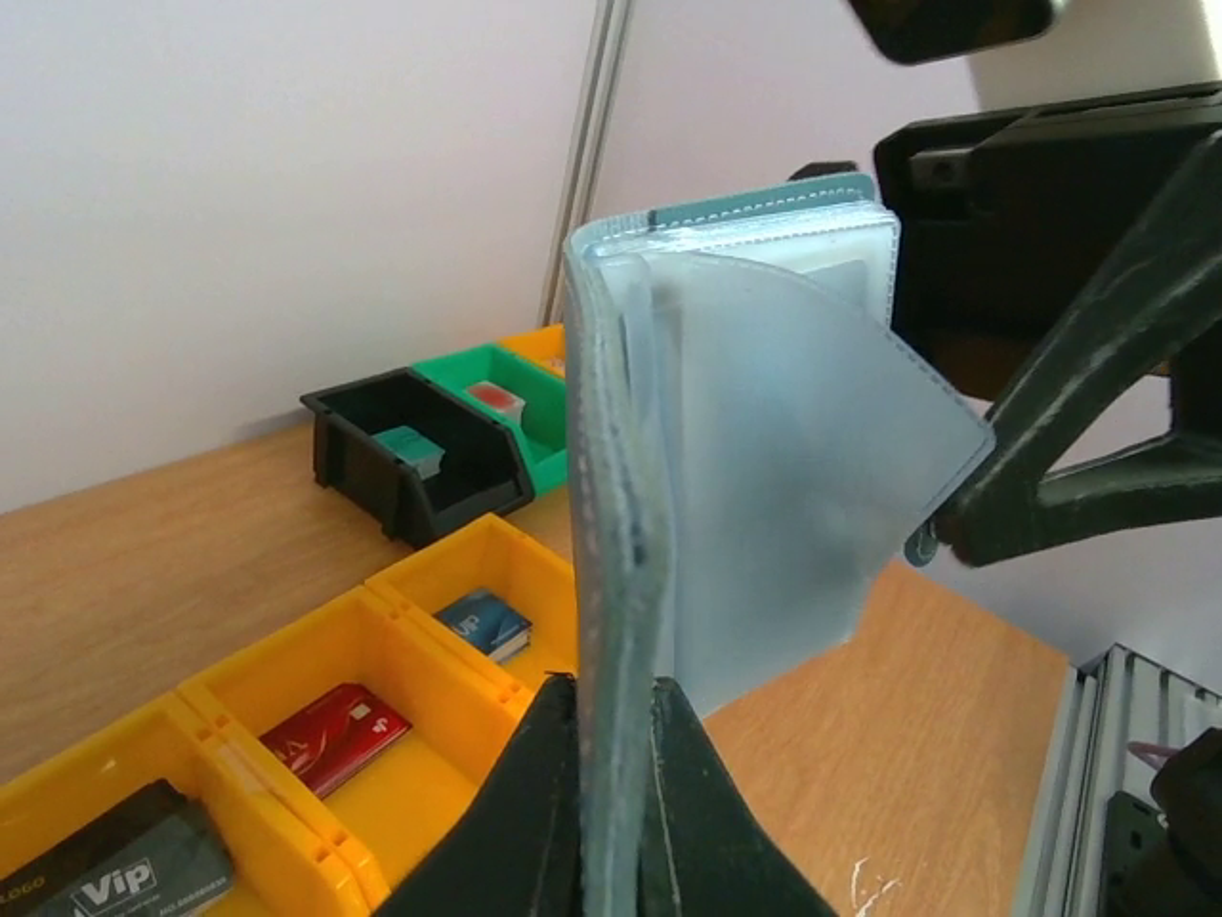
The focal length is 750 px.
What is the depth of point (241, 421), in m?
0.689
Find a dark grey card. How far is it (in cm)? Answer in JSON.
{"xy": [121, 874], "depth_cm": 33.7}
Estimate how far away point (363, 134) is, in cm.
65.3
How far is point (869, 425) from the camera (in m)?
0.119
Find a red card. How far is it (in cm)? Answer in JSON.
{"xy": [338, 734], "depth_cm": 44.6}
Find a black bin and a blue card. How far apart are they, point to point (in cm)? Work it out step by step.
Black bin: pixel (392, 461), depth ≈ 58.7 cm
Blue card: pixel (482, 619), depth ≈ 53.9 cm
Offset in the image plane ≈ 13.8 cm
Depth offset = 58.7 - 53.9 = 4.8 cm
Distance = √(offset in the image plane² + depth offset²) = √(13.8² + 4.8²) = 14.6 cm
